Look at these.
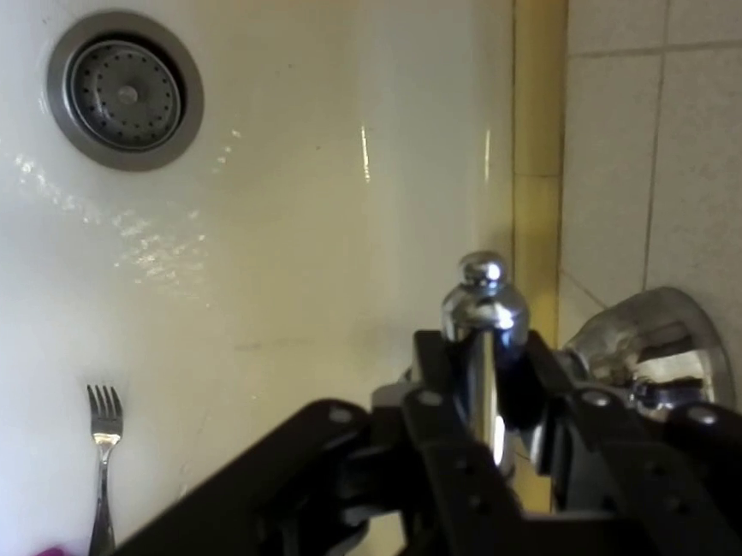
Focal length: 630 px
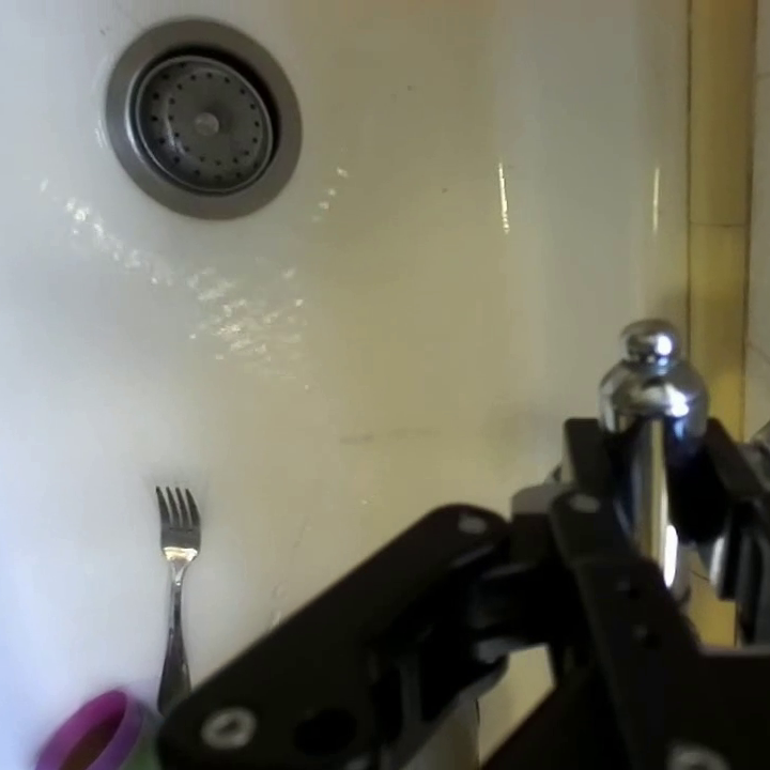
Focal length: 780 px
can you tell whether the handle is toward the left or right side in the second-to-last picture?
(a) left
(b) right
(a) left
